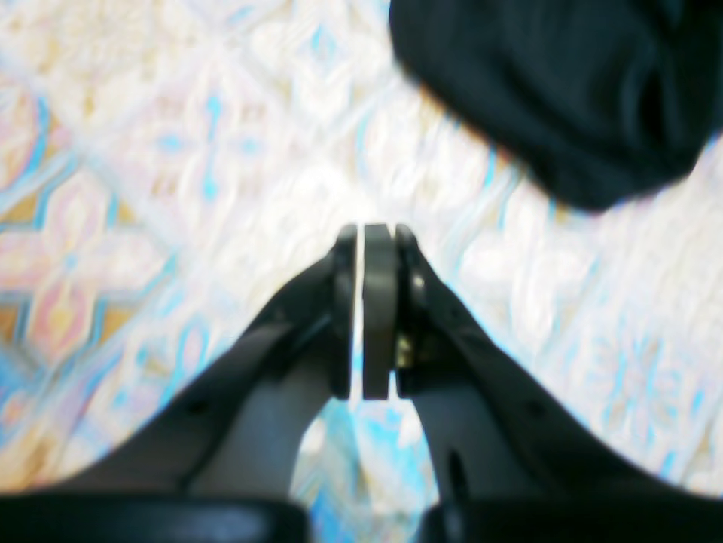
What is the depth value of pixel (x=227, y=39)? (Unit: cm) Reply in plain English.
Pixel (x=227, y=39) appears at a camera distance of 24.3 cm.

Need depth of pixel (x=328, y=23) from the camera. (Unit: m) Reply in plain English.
Looking through the camera, pixel (x=328, y=23) is about 0.254 m away.

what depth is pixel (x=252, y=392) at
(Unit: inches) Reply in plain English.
In this image, the depth of pixel (x=252, y=392) is roughly 2.6 in.

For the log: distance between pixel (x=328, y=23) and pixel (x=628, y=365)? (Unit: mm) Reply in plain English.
The real-world distance between pixel (x=328, y=23) and pixel (x=628, y=365) is approximately 275 mm.

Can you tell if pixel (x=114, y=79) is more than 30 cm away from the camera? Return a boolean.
false

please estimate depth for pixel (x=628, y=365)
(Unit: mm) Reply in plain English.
Pixel (x=628, y=365) has a depth from the camera of 235 mm.

